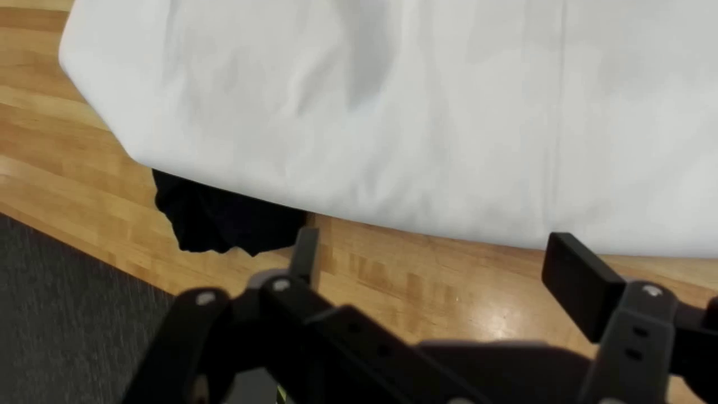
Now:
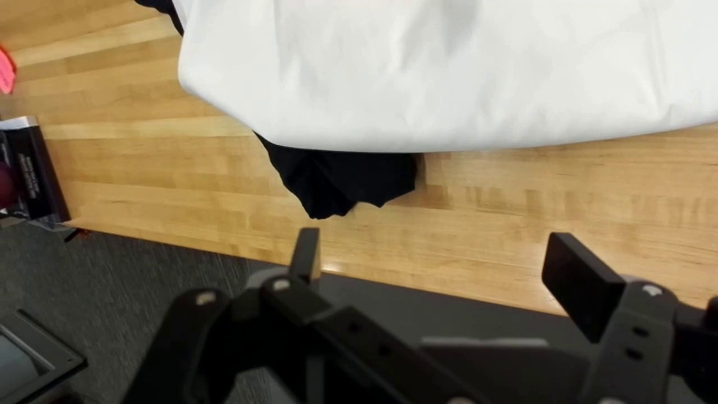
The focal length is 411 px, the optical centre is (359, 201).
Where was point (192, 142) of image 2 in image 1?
[88, 132]
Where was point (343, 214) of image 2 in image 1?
[222, 251]
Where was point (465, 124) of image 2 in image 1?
[346, 192]
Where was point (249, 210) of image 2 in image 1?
[134, 221]
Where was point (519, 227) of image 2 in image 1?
[396, 311]
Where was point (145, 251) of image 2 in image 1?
hidden
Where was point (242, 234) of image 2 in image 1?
[122, 244]
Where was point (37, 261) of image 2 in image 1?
out of view
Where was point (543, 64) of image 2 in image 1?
[439, 147]
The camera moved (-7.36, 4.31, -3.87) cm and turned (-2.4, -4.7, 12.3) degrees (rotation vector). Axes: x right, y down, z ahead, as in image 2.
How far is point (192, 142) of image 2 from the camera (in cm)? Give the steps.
Same point in image 1: (88, 132)
Lens distortion: small
With the camera's turn undone = (88, 132) rotated by (2.4, 4.7, -12.3) degrees = (123, 172)
Shift in x = 123 − 192 = -69 px
Pixels from centre = 123 − 359 = -236 px
Depth = (focal length × move right − pixels from centre × move ahead) ÷ shift = (411 × (-7.36) − (-236) × (-3.87)) ÷ (-69) = (-3024.96 − 913.32) ÷ (-69) = -3938.28 ÷ (-69) = 57.1 cm
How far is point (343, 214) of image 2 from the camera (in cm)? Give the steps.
Same point in image 1: (222, 251)
Lens distortion: small
With the camera's turn undone = (222, 251) rotated by (2.4, 4.7, -12.3) degrees = (270, 256)
Shift in x = 270 − 343 = -73 px
Pixels from centre = 270 − 359 = -89 px
Depth = (focal length × move right − pixels from centre × move ahead) ÷ shift = (411 × (-7.36) − (-89) × (-3.87)) ÷ (-73) = (-3024.96 − 344.43) ÷ (-73) = -3369.39 ÷ (-73) = 46.2 cm
